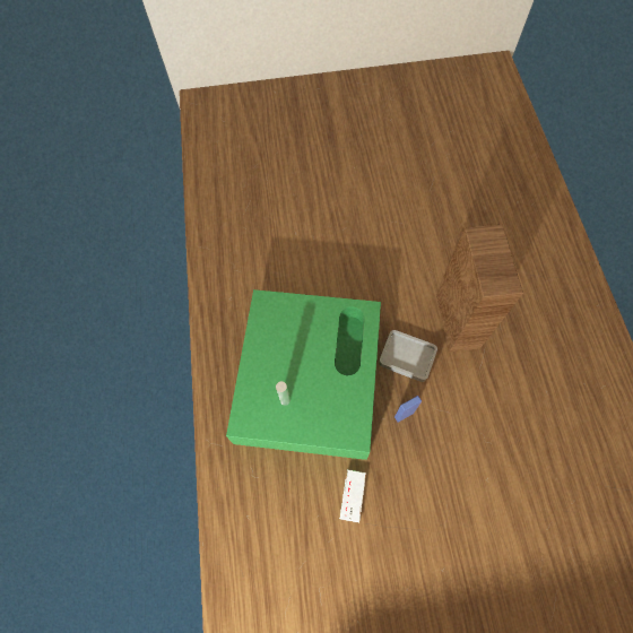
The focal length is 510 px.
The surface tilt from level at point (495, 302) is 90°.
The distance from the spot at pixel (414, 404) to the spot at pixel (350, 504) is 146 mm.
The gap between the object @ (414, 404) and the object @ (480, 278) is 99 mm.
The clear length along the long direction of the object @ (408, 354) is 62 mm.
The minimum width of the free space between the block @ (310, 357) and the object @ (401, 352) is 7 mm.
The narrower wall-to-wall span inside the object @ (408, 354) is 47 mm.
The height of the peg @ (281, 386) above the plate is 61 mm.
